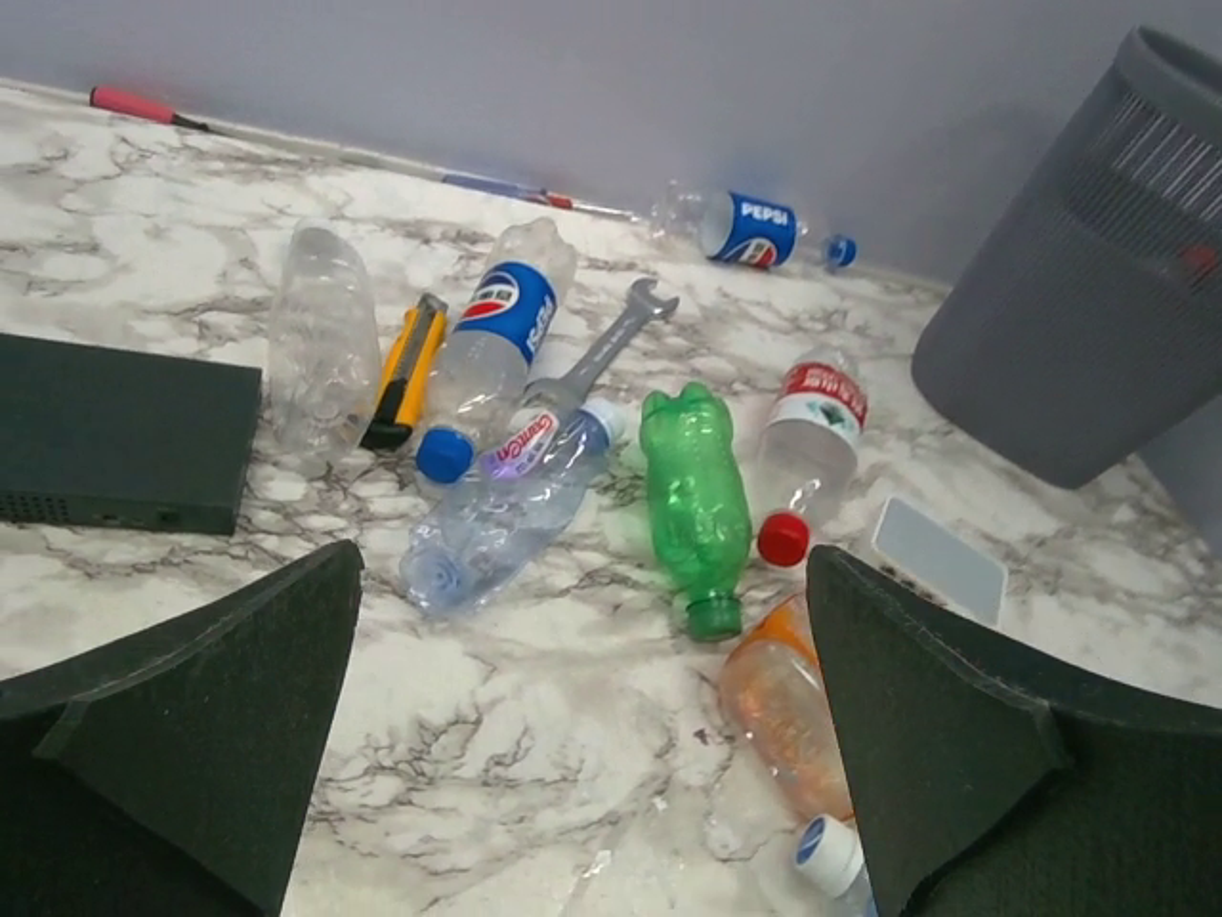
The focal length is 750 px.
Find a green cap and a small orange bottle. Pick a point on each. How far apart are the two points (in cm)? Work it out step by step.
Green cap: at (715, 619), depth: about 42.6 cm
Small orange bottle: at (770, 686), depth: about 38.4 cm
Offset across the image: about 3.5 cm
Depth offset = 42.6 - 38.4 = 4.2 cm
Total distance = sqrt(offset across the image^2 + depth offset^2) = sqrt(3.5^2 + 4.2^2) = 5.5 cm
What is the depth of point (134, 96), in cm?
58.5
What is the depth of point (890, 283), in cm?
83.3
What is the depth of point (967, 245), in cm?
84.5
